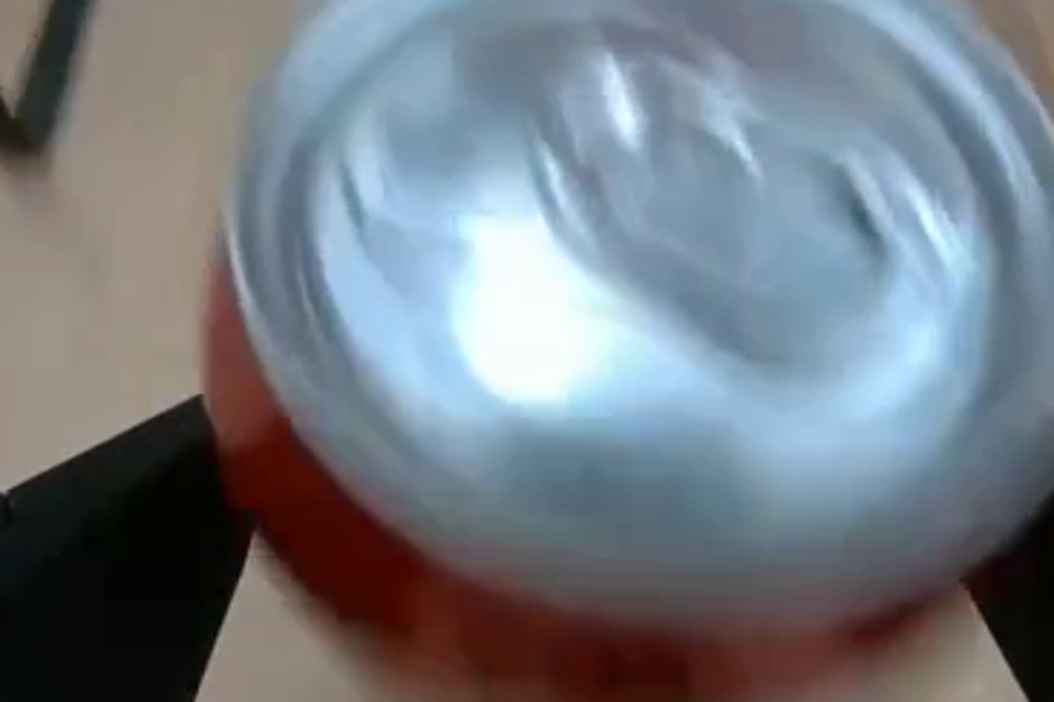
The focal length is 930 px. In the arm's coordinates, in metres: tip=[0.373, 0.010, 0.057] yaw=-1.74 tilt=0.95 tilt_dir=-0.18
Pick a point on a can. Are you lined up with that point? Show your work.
Can: at (652, 306)
Going straight down, the gripper lands at: (605, 406)
Gap right in the image ≈ -0.001 m
Gap up in the image ≈ -0.007 m, ignoring height (the point only appears above the landing spot because of the viewpoint)
Image right, in the arm's axes = (cos(yaw), sin(yaw)) = (cos(-1.74), sin(-1.74)) = (-0.168, -0.986)
Image up, in the arm's axes = (-sin(yaw), cos(yaw)) = (0.986, -0.168)
Move = gap right × image right + gap up × image up = -0.001 × (-0.168, -0.986) + (-0.007) × (0.986, -0.168) = (-0.007, 0.002) m
New position = tip + move = (0.373, 0.010) + (-0.007, 0.002) = (0.366, 0.012) m
Distance to move = √((-0.007)² + 0.002²) = 0.007 m
Lined up (within 0.02 m)? 0.007 < 0.02, so yes
